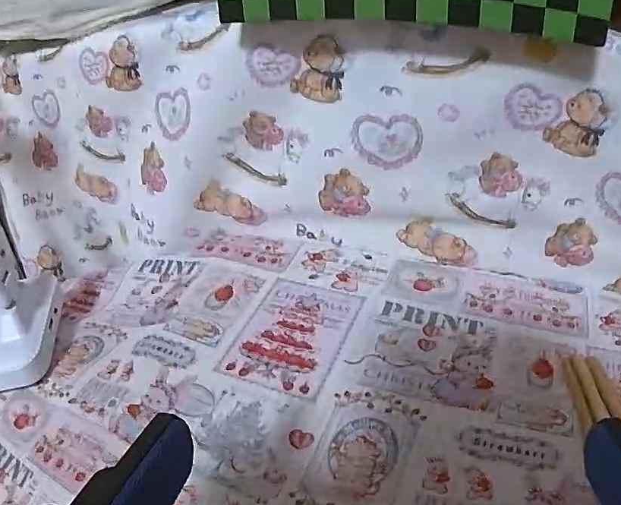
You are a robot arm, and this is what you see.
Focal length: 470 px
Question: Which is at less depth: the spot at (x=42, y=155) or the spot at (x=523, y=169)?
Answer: spot at (x=523, y=169)

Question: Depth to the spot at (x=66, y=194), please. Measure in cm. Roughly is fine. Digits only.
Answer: 36

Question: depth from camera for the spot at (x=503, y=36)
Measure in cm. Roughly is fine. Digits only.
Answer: 18

